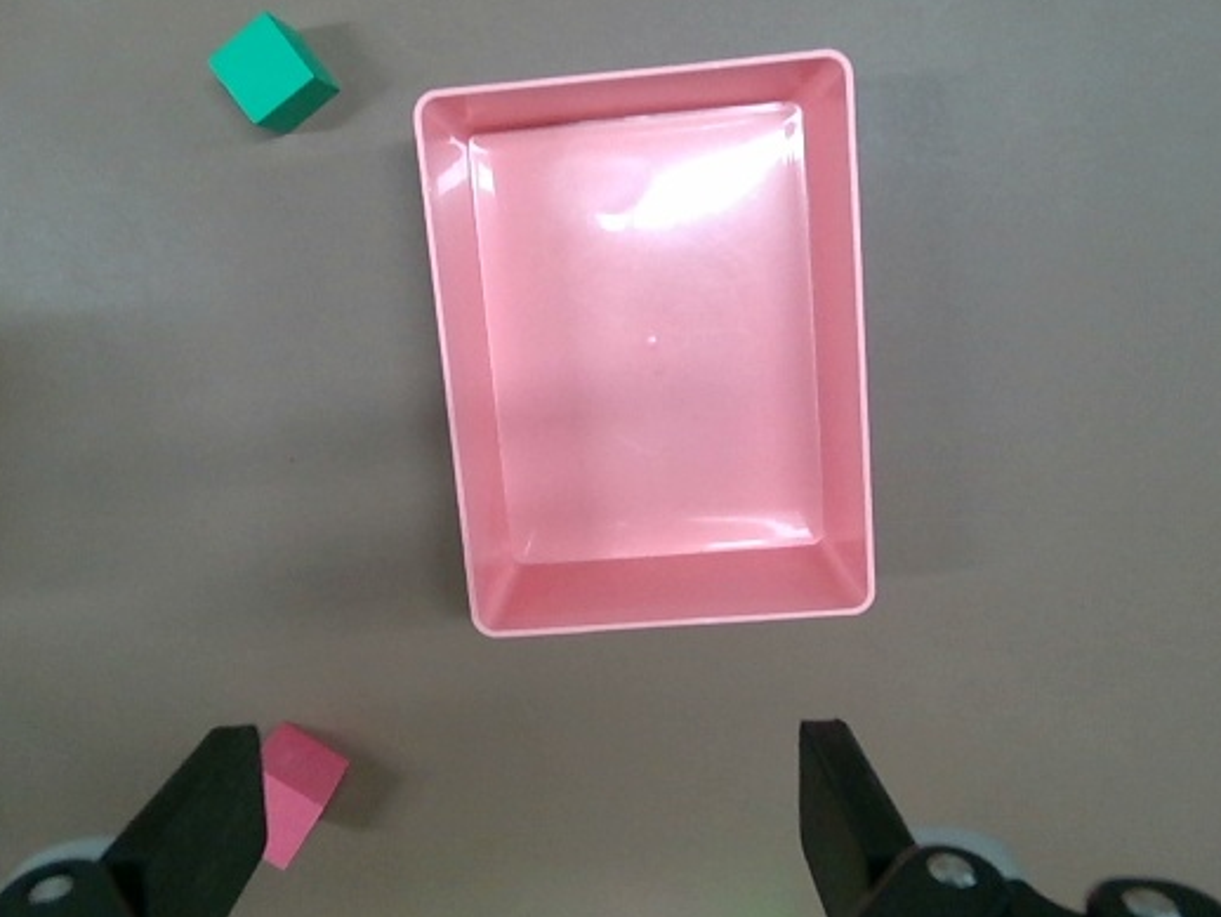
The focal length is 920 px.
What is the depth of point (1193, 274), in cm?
58.8
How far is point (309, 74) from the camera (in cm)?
55.6
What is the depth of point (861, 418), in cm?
52.3
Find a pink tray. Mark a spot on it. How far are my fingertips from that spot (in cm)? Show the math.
Where the fingertips would meet: pixel (532, 734), depth ≈ 16.4 cm
Pink tray: pixel (644, 599), depth ≈ 57.5 cm
Ahead = object depth − fingertip depth = 57.5 − 16.4 = 41.1 cm
Right of the fingertips ≈ 4.4 cm
Down from the fingertips ≈ 6.5 cm
Distance = √(ahead² + right² + down²) = √(41.1² + 4.4² + 6.5²) = 41.8 cm
